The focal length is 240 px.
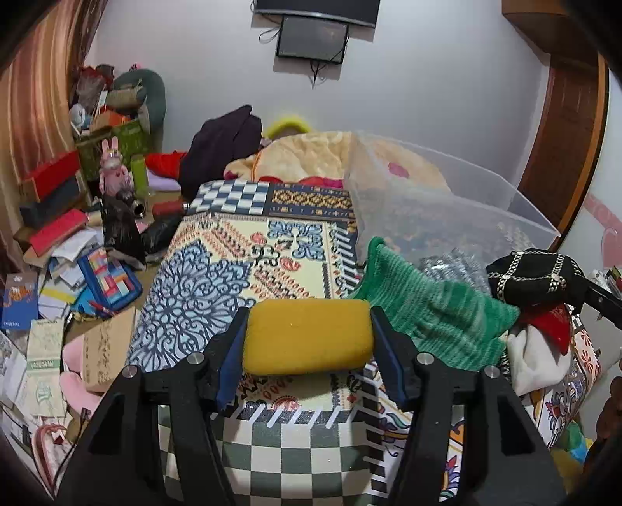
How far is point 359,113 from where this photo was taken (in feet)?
4.431

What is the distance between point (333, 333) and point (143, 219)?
0.778 meters

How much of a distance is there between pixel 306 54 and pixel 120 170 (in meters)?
1.149

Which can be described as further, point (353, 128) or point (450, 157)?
point (353, 128)

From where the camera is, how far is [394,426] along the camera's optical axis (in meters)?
0.100

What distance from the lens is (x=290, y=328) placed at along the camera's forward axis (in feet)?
0.330

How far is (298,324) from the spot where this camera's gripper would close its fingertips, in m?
0.029

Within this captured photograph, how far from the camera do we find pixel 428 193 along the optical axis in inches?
5.91

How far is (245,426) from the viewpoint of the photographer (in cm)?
9.4

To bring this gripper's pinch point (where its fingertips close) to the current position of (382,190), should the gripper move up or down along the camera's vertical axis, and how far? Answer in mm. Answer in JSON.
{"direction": "up", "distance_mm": 76}

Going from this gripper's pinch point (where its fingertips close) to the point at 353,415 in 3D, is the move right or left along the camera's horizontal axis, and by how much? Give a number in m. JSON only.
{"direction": "right", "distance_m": 0.023}

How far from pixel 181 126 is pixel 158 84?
36.8 cm

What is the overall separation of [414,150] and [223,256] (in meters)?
0.264

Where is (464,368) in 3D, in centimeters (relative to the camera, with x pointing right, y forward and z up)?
(7.9, 9.4, -6.1)

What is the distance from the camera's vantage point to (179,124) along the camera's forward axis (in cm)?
128.3

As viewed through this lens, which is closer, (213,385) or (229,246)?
(213,385)

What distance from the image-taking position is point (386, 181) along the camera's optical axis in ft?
0.482

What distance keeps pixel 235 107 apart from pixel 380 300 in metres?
1.576

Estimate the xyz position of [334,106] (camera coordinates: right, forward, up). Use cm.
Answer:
(14.9, 132.0, 92.6)

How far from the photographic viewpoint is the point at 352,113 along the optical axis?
4.435 feet

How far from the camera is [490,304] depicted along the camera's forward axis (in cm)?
10.3

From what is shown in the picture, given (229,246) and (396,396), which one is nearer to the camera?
(396,396)

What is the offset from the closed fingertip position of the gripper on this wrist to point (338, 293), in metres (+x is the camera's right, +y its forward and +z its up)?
(0.020, 0.040, 0.004)

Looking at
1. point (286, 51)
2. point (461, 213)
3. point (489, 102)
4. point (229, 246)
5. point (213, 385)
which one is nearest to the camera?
point (213, 385)

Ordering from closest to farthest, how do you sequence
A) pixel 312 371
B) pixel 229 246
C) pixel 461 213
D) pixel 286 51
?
pixel 312 371, pixel 461 213, pixel 229 246, pixel 286 51

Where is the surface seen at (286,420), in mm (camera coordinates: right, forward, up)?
(-13, 100, -87)

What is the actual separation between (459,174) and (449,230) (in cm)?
18.4
